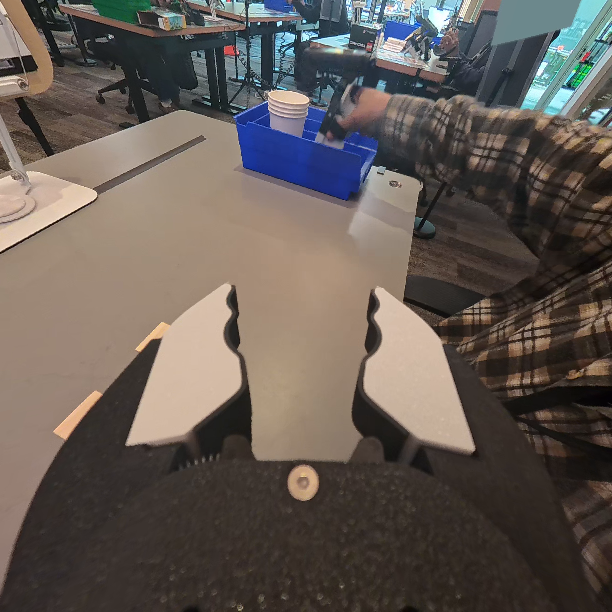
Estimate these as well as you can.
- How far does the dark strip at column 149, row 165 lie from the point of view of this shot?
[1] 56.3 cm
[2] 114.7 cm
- 1
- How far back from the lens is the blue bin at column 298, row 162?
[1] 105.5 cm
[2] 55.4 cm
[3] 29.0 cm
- 2
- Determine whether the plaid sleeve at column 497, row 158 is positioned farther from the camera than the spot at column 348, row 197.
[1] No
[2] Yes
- 1
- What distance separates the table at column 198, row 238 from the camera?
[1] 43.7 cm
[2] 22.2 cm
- 1
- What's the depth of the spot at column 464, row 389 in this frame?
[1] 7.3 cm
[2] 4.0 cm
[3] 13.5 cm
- 1
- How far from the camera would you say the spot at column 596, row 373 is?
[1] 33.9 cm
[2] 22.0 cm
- 2
